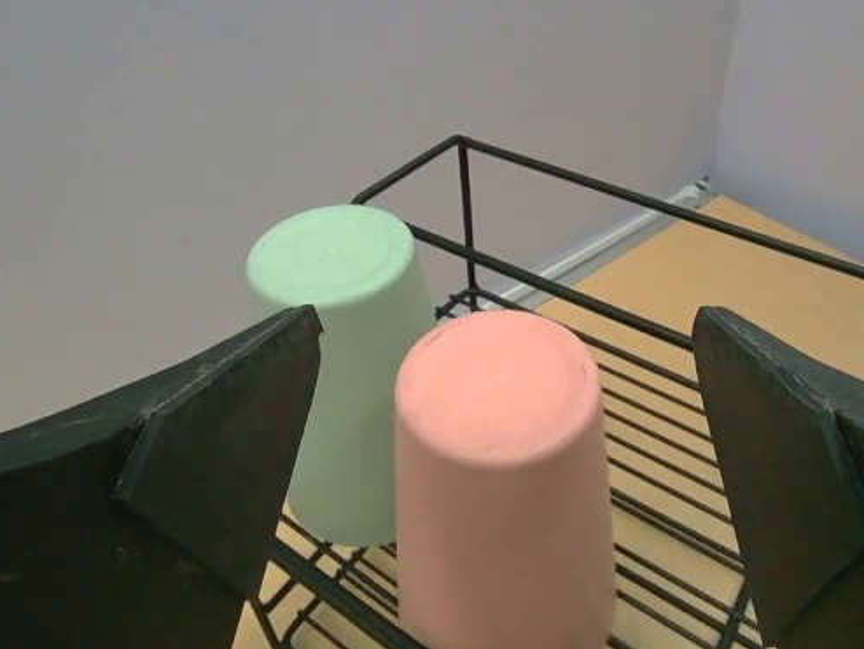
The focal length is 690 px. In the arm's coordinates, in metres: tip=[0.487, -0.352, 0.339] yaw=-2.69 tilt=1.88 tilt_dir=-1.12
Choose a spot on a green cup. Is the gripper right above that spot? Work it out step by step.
Green cup: pixel (340, 259)
Where the gripper would land: (513, 497)
Gap right in the image ≈ -0.063 m
Gap up in the image ≈ 0.086 m
Image right, in the arm's axes = (cos(yaw), sin(yaw)) = (cos(-2.69), sin(-2.69)) = (-0.900, -0.436)
Image up, in the arm's axes = (-sin(yaw), cos(yaw)) = (0.436, -0.900)
Move = gap right × image right + gap up × image up = -0.063 × (-0.900, -0.436) + 0.086 × (0.436, -0.900) = (0.094, -0.050) m
Target = tip + move = (0.487, -0.352) + (0.094, -0.050) = (0.581, -0.402) m
Distance to move = √(0.094² + (-0.050)²) = 0.106 m
Lined up (within 0.02 m)? 0.106 ≥ 0.02, so no
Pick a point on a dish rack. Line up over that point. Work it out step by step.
Dish rack: pixel (681, 574)
Where the gripper would land: (513, 497)
Gap right in the image ≈ 0.095 m
Gap up in the image ≈ 0.124 m (measured parallel to the ground, though from here the point appears below the landing spot)
Image right, in the arm's axes = (cos(yaw), sin(yaw)) = (cos(-2.69), sin(-2.69)) = (-0.900, -0.436)
Image up, in the arm's axes = (-sin(yaw), cos(yaw)) = (0.436, -0.900)
Move = gap right × image right + gap up × image up = 0.095 × (-0.900, -0.436) + 0.124 × (0.436, -0.900) = (-0.031, -0.153) m
Target = tip + move = (0.487, -0.352) + (-0.031, -0.153) = (0.456, -0.505) m
Distance to move = √((-0.031)² + (-0.153)²) = 0.156 m
Lined up before the move (within 0.02 m)? 0.156 ≥ 0.02, so no
